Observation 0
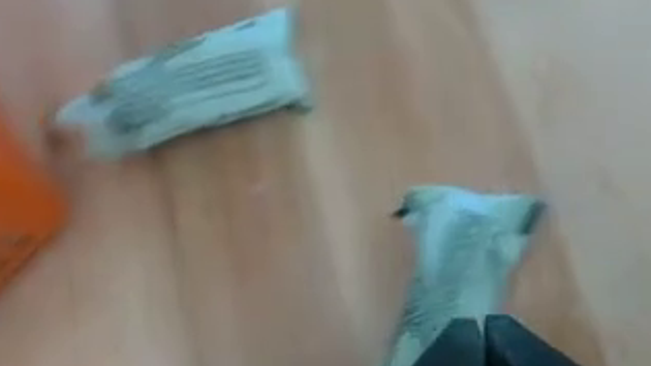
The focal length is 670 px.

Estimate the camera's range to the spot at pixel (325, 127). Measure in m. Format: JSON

{"estimate_m": 0.146}

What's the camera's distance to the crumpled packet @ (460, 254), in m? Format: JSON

{"estimate_m": 0.123}

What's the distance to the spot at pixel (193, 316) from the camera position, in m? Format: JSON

{"estimate_m": 0.146}

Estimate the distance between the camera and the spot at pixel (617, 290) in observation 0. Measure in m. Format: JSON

{"estimate_m": 0.117}

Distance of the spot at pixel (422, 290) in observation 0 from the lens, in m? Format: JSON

{"estimate_m": 0.125}

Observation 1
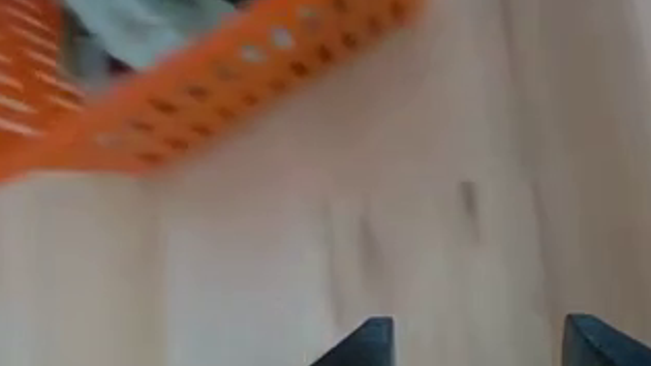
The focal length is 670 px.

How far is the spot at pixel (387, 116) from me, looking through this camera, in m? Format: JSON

{"estimate_m": 0.177}

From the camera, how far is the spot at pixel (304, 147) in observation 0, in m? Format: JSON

{"estimate_m": 0.147}

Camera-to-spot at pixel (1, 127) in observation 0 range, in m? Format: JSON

{"estimate_m": 0.167}

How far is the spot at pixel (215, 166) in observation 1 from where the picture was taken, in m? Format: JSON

{"estimate_m": 0.183}

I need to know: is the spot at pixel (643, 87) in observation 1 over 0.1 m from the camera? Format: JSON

{"estimate": true}

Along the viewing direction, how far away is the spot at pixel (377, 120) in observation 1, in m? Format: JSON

{"estimate_m": 0.177}

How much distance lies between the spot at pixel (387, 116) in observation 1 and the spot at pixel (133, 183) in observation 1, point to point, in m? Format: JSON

{"estimate_m": 0.070}

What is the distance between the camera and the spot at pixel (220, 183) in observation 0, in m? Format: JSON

{"estimate_m": 0.152}

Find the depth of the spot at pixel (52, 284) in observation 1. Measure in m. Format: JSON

{"estimate_m": 0.185}

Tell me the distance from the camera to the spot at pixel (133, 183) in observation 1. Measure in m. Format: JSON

{"estimate_m": 0.187}

